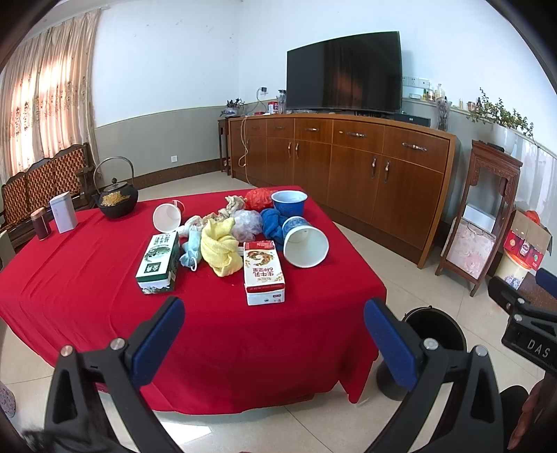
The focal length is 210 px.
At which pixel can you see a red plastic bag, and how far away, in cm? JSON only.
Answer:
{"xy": [259, 199], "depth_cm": 53.1}

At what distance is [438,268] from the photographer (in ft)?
3.136

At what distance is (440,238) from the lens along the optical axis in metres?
1.213

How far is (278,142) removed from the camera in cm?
173.5

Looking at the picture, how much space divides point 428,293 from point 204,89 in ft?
10.794

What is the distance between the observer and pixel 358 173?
48.42 inches

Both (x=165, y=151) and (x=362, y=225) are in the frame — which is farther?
(x=165, y=151)

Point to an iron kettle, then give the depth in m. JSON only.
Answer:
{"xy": [115, 199], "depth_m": 0.526}

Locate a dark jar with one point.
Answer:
(41, 223)

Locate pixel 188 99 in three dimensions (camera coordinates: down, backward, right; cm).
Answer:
(-187.4, -228.1, -113.8)

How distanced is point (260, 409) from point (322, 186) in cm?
142.4

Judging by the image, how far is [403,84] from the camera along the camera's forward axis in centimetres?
102.4

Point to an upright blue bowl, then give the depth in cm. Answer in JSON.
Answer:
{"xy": [289, 204], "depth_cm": 47.9}

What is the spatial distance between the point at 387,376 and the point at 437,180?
93.6 centimetres

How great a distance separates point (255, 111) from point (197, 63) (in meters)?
1.166

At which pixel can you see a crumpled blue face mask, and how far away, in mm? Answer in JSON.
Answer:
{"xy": [190, 251], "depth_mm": 353}

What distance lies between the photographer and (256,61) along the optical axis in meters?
2.105

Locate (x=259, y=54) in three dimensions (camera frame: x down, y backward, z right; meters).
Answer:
(-2.396, -2.024, -0.171)

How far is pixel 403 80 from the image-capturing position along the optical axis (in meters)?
1.009

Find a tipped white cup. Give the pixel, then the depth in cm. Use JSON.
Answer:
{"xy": [168, 218], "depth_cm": 46.4}

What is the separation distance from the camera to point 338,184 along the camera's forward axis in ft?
4.553

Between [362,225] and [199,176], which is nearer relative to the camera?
[362,225]

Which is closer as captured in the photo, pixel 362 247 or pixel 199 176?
pixel 362 247
